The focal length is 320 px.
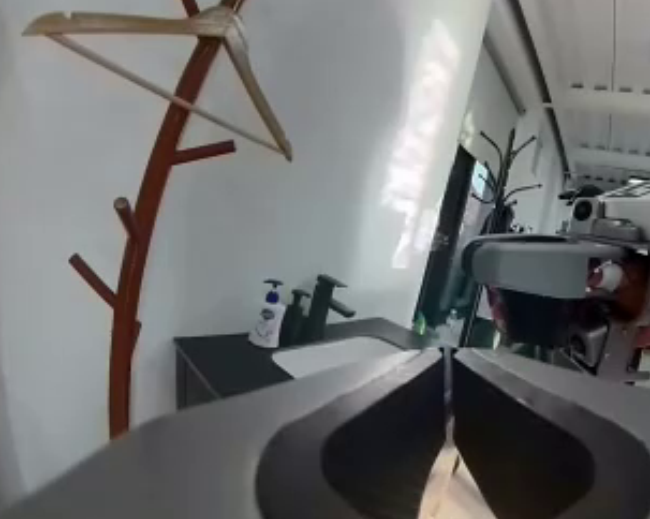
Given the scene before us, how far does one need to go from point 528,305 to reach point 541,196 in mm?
3885

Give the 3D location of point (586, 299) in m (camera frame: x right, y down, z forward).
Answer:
(0.177, 0.037, 0.178)

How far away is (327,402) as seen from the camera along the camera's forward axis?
83 mm

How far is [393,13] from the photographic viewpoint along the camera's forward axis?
0.896m

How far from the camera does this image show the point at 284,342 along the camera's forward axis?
92.7 cm

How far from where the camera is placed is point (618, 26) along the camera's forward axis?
1.207 meters

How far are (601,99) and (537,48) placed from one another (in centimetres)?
110.6

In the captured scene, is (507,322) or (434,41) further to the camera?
(434,41)

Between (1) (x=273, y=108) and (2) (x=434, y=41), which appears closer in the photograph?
(1) (x=273, y=108)

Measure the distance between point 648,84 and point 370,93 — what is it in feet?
9.201

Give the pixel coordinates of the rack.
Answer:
(140, 228)

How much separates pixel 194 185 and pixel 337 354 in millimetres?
554

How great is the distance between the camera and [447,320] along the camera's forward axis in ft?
8.002

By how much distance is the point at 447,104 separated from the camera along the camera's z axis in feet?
4.158

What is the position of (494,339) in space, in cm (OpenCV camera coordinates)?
(104.7, 56.5, 190.8)

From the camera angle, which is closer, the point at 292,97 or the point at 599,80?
the point at 292,97

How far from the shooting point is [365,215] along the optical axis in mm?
1118

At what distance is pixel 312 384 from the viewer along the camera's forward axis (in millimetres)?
93
